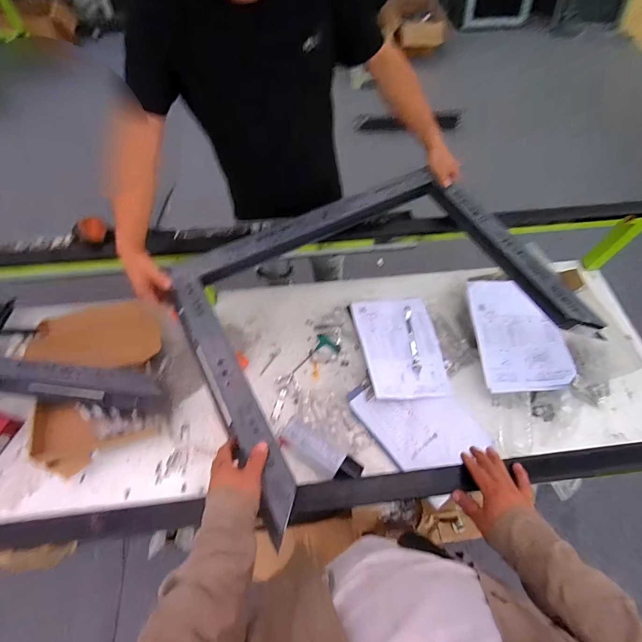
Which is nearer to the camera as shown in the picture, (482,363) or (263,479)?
(263,479)

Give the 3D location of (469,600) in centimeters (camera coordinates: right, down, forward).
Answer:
(13.8, 26.0, 32.3)

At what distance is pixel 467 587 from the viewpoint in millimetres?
348

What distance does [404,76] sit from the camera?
0.806 metres

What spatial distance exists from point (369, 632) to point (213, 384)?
0.425 meters

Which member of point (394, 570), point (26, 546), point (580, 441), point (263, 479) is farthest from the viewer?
point (26, 546)

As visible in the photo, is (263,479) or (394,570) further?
(263,479)

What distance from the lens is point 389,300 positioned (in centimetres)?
99.7

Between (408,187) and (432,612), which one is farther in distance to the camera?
(408,187)

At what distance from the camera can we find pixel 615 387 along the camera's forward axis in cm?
93.5

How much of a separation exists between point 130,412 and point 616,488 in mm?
1665

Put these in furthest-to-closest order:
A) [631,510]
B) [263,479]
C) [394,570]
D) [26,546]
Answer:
1. [631,510]
2. [26,546]
3. [263,479]
4. [394,570]

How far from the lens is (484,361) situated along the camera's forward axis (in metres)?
0.877

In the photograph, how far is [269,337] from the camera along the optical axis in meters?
0.966

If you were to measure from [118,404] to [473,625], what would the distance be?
767mm

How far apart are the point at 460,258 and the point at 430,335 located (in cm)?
43.0

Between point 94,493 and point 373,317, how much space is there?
0.791 meters

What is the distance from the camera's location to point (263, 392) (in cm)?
88.1

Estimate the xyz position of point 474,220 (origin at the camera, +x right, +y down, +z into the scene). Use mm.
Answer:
(344, -225, 778)

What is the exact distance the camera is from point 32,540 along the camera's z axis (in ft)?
3.172

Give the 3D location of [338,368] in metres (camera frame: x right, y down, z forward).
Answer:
(0.045, 0.127, 0.919)

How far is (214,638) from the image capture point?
13.61 inches

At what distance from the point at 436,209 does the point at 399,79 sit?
31.0 centimetres
